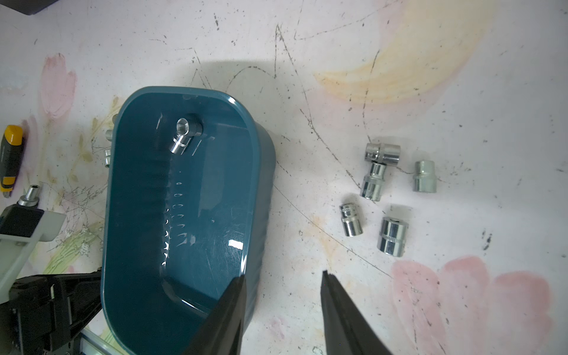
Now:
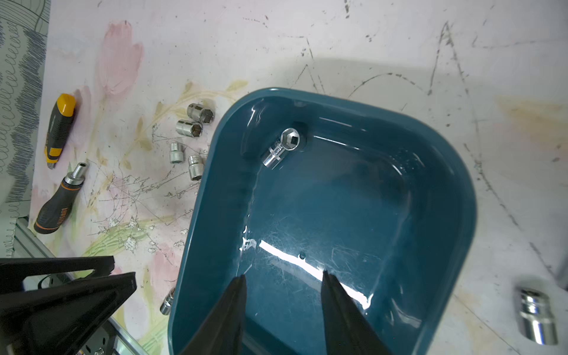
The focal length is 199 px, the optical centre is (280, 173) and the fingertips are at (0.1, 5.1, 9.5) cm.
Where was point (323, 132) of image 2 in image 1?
[214, 119]
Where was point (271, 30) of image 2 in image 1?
[169, 46]
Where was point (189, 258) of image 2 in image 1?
[110, 233]
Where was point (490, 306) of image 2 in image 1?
[332, 223]
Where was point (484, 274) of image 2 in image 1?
[325, 201]
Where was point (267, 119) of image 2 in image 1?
[166, 114]
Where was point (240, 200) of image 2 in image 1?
[159, 185]
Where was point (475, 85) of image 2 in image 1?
[300, 66]
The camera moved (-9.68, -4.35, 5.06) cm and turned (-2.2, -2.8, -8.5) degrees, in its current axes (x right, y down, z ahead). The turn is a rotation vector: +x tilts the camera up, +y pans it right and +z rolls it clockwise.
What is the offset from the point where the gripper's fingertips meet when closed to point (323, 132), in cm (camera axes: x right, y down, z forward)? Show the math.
In image 1: (214, 119)
Lens distortion: small
Corrected for the turn = (214, 119) rotated by (2.2, 2.8, 8.5) degrees = (233, 103)
Shift in x = 233 - 323 = -90 px
Pixels from centre = 233 - 280 = -47 px
Depth = (focal length · move right - pixels from centre · move ahead) / shift = (199 · (-9.68) - (-47) · 5.06) / (-90) = (-1926.32 - (-237.82)) / (-90) = -1688.5 / (-90) = 18.8 cm
Right of the camera ≈ 4.0 cm
Down from the camera ≈ -3.6 cm
From the fingertips = (right, down, depth) - fingertips = (4.0, -3.6, 18.8) - (0.1, 5.1, 9.5) = (3.9, -8.7, 9.3) cm
Would closing now pinch that exact spot? no
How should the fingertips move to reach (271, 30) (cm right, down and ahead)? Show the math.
In image 1: (169, 46)
Lens distortion: small
Corrected for the turn = (169, 46) rotated by (2.2, 2.8, 8.5) degrees = (199, 24)
Shift in x = 199 - 271 = -72 px
Pixels from centre = 199 - 280 = -81 px
Depth = (focal length · move right - pixels from centre · move ahead) / shift = (199 · (-9.68) - (-81) · 5.06) / (-72) = (-1926.32 - (-409.86)) / (-72) = -1516.46 / (-72) = 21.1 cm
Right of the camera ≈ -1.0 cm
Down from the camera ≈ -14.2 cm
From the fingertips = (right, down, depth) - fingertips = (-1.0, -14.2, 21.1) - (0.1, 5.1, 9.5) = (-1.1, -19.3, 11.6) cm
Would closing now pinch that exact spot? no
